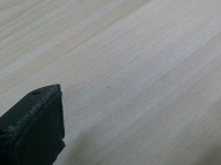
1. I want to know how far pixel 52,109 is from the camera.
3.4 inches
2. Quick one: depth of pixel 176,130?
4.6 inches
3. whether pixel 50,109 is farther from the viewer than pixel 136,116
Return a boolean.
false
